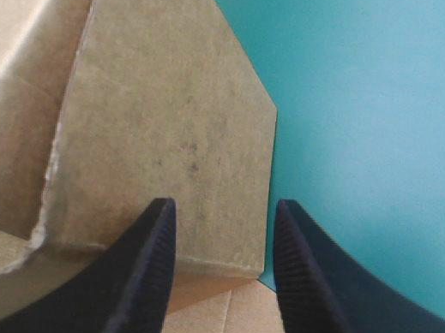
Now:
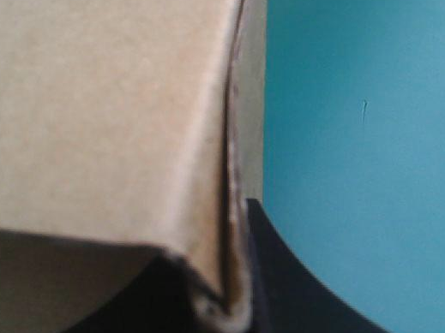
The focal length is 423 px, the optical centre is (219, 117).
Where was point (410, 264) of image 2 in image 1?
[362, 92]
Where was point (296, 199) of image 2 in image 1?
[262, 66]
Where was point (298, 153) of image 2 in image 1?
[258, 25]
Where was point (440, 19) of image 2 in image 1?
out of view
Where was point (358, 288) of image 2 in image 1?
[323, 123]
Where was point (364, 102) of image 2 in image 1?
out of view
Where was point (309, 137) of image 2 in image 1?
[265, 7]
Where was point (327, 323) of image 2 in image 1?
on the gripper
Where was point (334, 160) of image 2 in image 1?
[289, 22]
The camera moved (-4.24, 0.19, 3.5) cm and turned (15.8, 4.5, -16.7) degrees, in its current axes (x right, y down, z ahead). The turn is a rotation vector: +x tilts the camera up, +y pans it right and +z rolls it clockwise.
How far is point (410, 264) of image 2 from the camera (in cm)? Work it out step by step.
Match in image 1: (362, 92)
Lens distortion: small
With the camera's turn undone = (362, 92) rotated by (-15.8, -4.5, 16.7) degrees = (314, 246)
Parallax in x = 314 − 410 = -96 px
Pixels from centre = 314 − 219 = 95 px
Depth = (focal length × move right − pixels from centre × move ahead) / parallax = (423 × (-4.24) − 95 × 3.5) / (-96) = (-1793.52 − 332.5) / (-96) = -2126.02 / (-96) = 22.1 cm
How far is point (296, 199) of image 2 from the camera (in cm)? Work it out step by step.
Match in image 1: (262, 66)
Lens distortion: small
With the camera's turn undone = (262, 66) rotated by (-15.8, -4.5, 16.7) degrees = (225, 192)
Parallax in x = 225 − 296 = -71 px
Pixels from centre = 225 − 219 = 6 px
Depth = (focal length × move right − pixels from centre × move ahead) / parallax = (423 × (-4.24) − 6 × 3.5) / (-71) = (-1793.52 − 21) / (-71) = -1814.52 / (-71) = 25.6 cm
